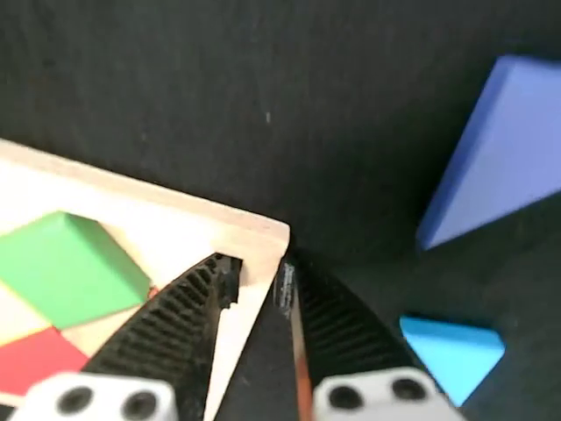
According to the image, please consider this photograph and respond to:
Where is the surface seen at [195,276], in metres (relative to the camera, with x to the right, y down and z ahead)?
(-0.022, 0.020, 0.111)

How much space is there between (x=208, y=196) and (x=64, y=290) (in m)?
0.056

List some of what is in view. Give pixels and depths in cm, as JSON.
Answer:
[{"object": "small light blue triangle", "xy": [456, 346], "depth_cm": 13.2}, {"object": "big blue triangle", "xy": [500, 149], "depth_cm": 9.4}]

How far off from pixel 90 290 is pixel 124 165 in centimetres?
4.5

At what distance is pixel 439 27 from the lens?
8.5 centimetres

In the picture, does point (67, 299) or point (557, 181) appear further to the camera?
point (67, 299)

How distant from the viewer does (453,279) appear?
127 mm

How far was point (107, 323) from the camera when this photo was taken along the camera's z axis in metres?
0.144

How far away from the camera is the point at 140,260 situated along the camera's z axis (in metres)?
0.129

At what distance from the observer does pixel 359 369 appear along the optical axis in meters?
0.084

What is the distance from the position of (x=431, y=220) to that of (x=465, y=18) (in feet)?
0.166

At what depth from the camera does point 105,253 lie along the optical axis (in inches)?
4.68

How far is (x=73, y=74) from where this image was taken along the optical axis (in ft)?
0.305

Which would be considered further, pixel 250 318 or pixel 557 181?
pixel 250 318

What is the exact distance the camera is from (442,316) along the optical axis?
0.137 m

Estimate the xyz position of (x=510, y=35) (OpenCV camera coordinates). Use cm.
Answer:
(5.1, -3.6, 8.6)

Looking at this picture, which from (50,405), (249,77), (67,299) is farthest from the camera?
(67,299)

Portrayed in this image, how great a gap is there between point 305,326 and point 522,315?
84 millimetres
